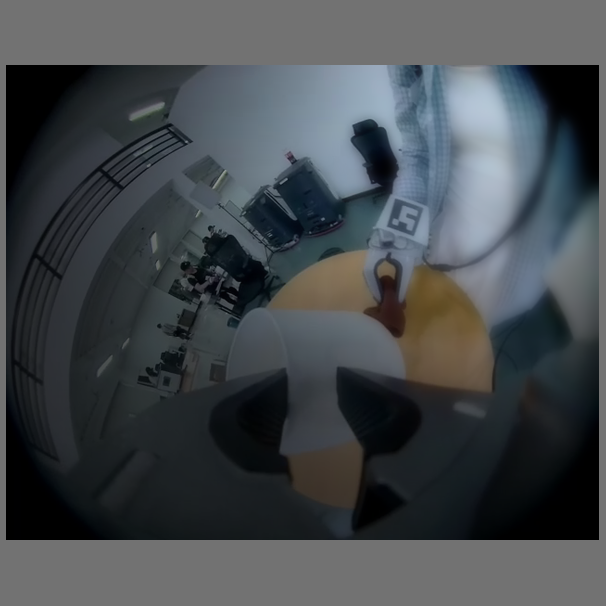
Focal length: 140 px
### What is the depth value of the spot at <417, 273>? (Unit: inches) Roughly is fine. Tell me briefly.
Close to 15 in.

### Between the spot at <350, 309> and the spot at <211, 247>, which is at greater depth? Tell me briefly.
The spot at <211, 247> is more distant.

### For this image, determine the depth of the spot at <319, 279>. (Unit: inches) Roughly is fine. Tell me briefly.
Somewhere near 24 in.

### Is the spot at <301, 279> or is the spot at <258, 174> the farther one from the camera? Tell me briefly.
That's the spot at <258, 174>.

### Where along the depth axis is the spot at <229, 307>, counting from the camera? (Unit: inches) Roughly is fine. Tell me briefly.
It's about 93 in away.

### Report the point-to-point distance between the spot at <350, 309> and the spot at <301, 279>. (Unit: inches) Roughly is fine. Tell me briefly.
Best guess: 12 in.

